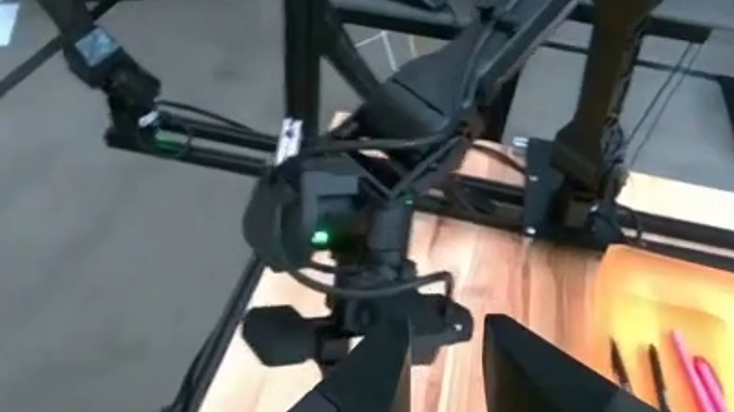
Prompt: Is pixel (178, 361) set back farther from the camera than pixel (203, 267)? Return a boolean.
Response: false

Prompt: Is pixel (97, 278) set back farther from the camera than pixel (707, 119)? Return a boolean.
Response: false

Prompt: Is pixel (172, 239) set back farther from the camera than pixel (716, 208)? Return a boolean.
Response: true

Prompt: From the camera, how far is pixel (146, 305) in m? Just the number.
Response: 1.69

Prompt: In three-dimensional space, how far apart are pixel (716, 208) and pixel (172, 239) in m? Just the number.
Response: 1.53

